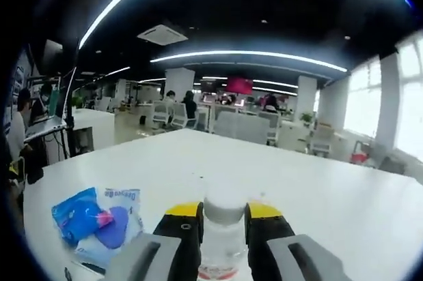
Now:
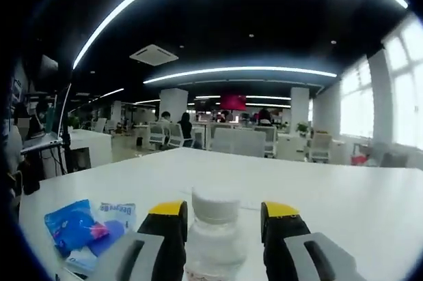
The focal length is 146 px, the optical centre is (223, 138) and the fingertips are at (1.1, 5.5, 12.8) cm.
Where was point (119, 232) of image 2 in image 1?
[124, 218]
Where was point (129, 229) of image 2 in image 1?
[133, 215]
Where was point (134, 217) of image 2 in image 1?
[139, 202]
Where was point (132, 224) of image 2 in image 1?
[136, 209]
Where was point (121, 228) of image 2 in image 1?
[125, 214]
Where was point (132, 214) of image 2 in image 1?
[136, 199]
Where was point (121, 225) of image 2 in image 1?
[126, 211]
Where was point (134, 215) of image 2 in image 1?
[139, 200]
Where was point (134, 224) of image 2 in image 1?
[138, 209]
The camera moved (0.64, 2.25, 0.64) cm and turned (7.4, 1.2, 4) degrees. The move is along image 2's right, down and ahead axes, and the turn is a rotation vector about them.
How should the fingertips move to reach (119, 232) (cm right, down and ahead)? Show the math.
Match in image 1: (124, 218)
Lens distortion: too large to triangulate
Depth ≈ 18.0 cm
Right of the camera ≈ -19.7 cm
Down from the camera ≈ 17.9 cm
From the fingertips = (right, down, depth) − fingertips = (-19.7, 17.9, 18.0) − (1.1, 5.5, 12.8) = (-20.8, 12.4, 5.2) cm
Between the fingers? no
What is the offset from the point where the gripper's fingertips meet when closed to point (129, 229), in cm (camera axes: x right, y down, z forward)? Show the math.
Match in image 1: (133, 215)
Lens distortion: too large to triangulate
Depth ≈ 20.0 cm
Right of the camera ≈ -18.5 cm
Down from the camera ≈ 18.0 cm
From the fingertips = (right, down, depth) − fingertips = (-18.5, 18.0, 20.0) − (1.1, 5.5, 12.8) = (-19.6, 12.5, 7.2) cm
Between the fingers? no
